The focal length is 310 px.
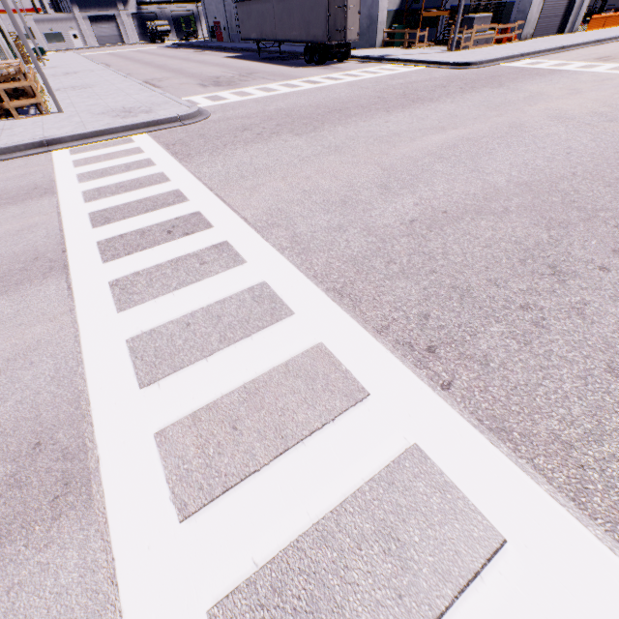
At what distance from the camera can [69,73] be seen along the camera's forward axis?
24344mm

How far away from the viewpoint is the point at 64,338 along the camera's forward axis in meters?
3.77

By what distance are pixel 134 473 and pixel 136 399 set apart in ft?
2.43

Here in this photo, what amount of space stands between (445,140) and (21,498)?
10.6 m

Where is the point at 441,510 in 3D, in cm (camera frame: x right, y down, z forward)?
(98, 149, 229)

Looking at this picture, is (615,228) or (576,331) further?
(615,228)

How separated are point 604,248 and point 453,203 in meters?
2.34

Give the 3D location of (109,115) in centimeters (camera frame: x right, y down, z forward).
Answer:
(-772, -749, 1196)

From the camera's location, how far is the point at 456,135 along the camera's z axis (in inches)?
346

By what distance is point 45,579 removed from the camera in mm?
2117

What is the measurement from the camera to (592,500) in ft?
7.52

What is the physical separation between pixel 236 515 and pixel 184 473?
1.89ft

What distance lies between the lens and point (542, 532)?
2.17m

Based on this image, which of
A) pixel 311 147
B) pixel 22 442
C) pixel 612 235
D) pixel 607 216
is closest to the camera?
pixel 22 442

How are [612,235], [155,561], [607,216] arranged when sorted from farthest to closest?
1. [607,216]
2. [612,235]
3. [155,561]

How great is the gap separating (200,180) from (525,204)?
22.4 feet

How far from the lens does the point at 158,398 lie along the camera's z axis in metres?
3.10

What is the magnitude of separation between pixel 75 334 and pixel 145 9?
9101 cm

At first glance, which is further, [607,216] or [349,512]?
[607,216]

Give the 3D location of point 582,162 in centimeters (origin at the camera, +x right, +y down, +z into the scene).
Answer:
(614, -332, 696)

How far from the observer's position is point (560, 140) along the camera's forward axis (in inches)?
317

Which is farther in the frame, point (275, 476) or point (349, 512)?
point (275, 476)

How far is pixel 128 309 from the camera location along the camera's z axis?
13.4 ft
